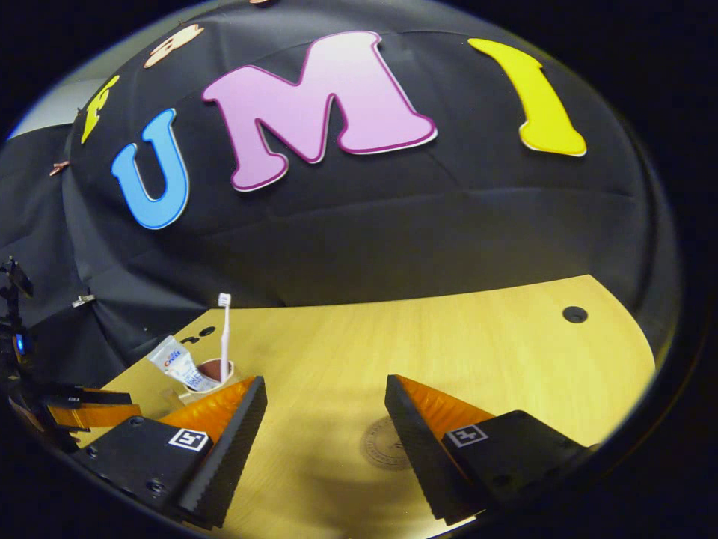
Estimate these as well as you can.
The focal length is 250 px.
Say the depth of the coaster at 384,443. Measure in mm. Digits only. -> 196
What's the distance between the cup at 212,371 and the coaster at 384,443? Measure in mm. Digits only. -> 239
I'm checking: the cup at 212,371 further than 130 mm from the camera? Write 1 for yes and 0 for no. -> 1
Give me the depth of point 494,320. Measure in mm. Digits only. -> 354
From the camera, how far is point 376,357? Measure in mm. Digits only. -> 351
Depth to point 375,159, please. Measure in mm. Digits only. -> 338
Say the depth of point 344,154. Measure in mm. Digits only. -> 338
